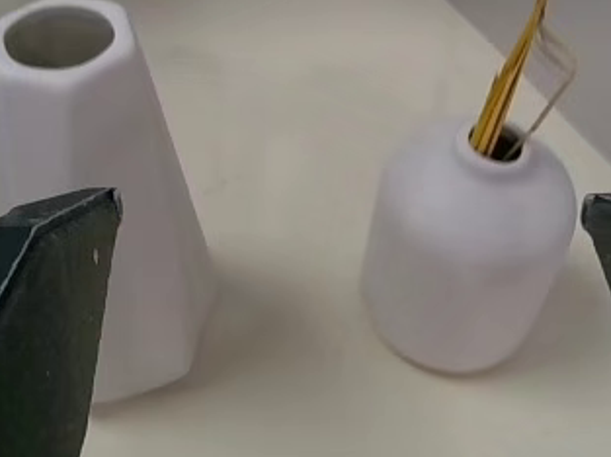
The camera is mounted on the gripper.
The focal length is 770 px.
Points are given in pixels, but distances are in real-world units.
[INFO] distance from the spot at pixel 59,272 to the spot at pixel 75,219: 9 millimeters
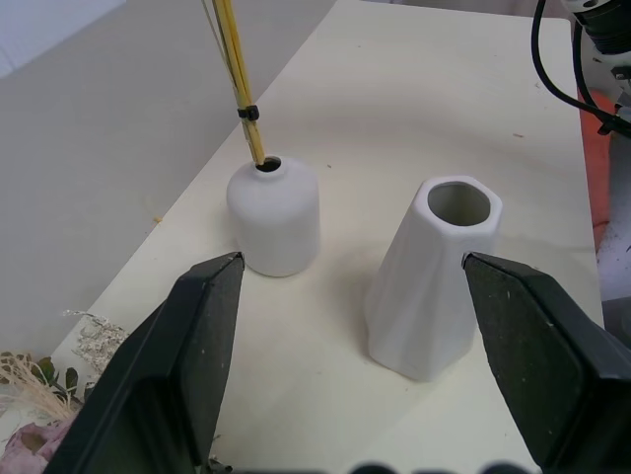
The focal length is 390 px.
[INFO] distance from the spot at pixel 434,218 to the spot at pixel 221,345: 129 millimeters
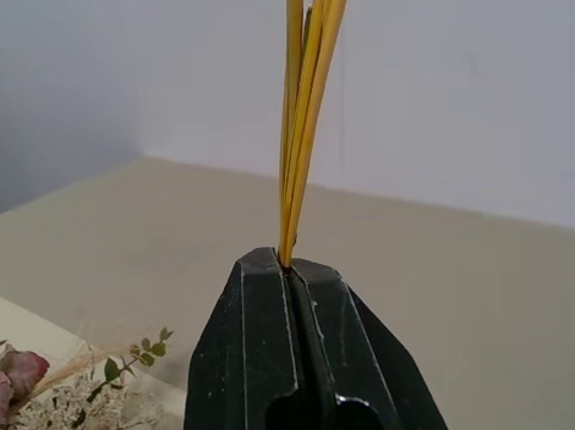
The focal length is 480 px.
[INFO] distance from the spot at pixel 404,186 to the spot at pixel 279,345: 589 millimeters
